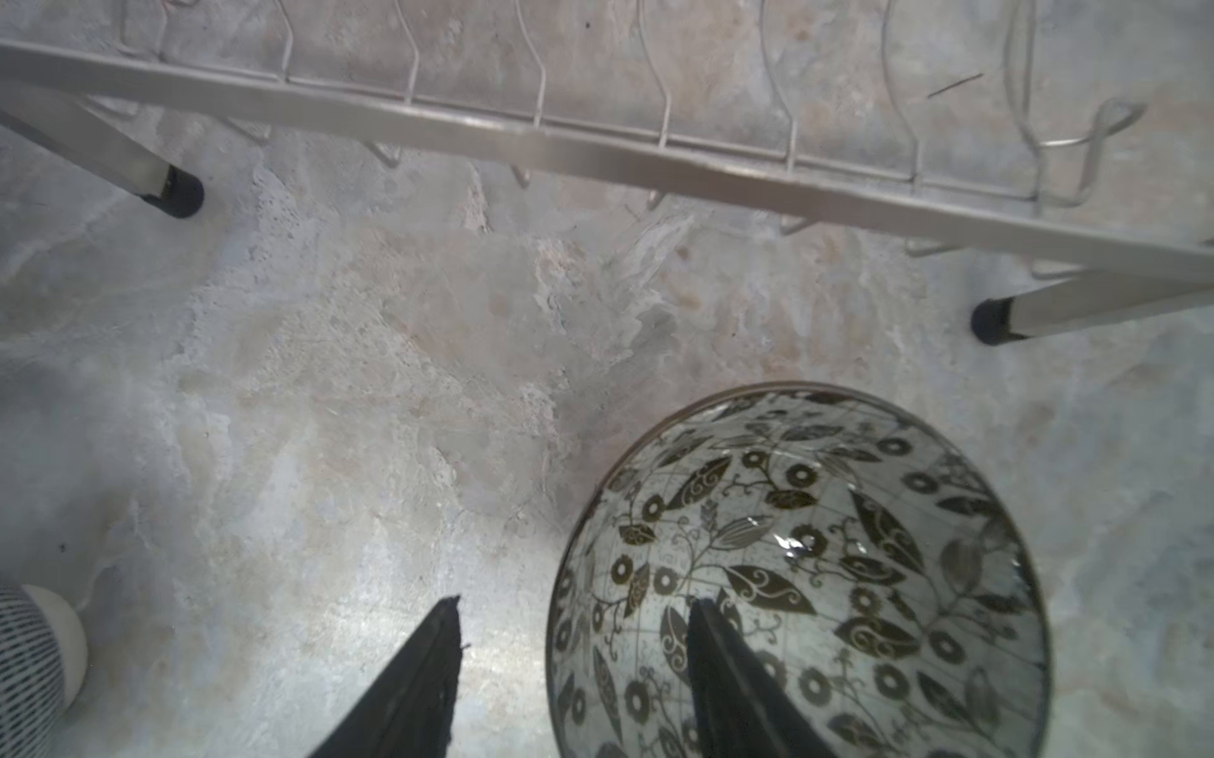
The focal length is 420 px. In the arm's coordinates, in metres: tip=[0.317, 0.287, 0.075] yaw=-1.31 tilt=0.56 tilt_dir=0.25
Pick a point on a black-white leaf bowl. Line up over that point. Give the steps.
Black-white leaf bowl: pixel (821, 558)
Spot straight below the gripper: (568, 543)
Offset right in the picture ~ 0.087 m
Offset up in the picture ~ -0.003 m
Picture right, in the arm's axes = (cos(yaw), sin(yaw)) = (cos(-1.31), sin(-1.31)) = (0.258, -0.966)
Picture up, in the arm's axes = (-sin(yaw), cos(yaw)) = (0.966, 0.258)
Move = offset right * picture right + offset up * picture up = 0.087 * (0.258, -0.966) + (-0.003) * (0.966, 0.258) = (0.020, -0.085) m
Target = tip + move = (0.317, 0.287) + (0.020, -0.085) = (0.337, 0.202) m
Distance to move = sqrt(0.020**2 + (-0.085)**2) = 0.087 m
Lined up to begin with (within 0.02 m)? 0.087 >= 0.02, so no
